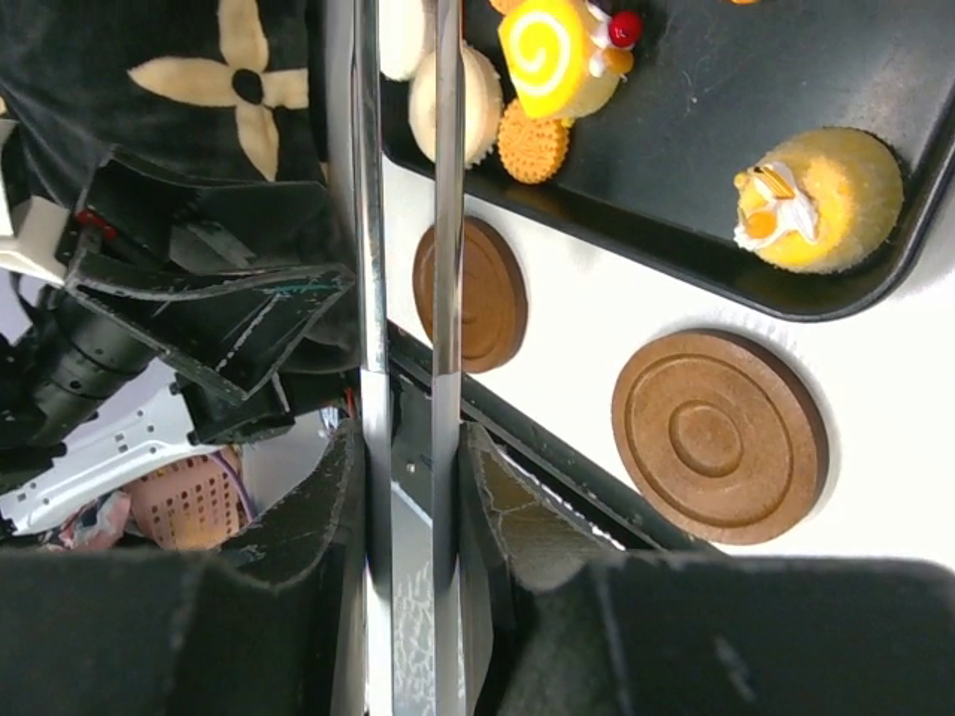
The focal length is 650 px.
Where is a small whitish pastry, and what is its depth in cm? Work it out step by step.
Position in the image: (819, 190)
Endpoints: (818, 130), (818, 272)
Size in the image = 272 - 130 = 142 px
True size ≈ 5.2 cm
Distance from the camera = focal length * true size / size in the image = 650 * 5.2 / 142 = 23.8 cm
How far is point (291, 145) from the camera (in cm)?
52.1
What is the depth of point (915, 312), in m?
0.241
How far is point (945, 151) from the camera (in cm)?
20.4
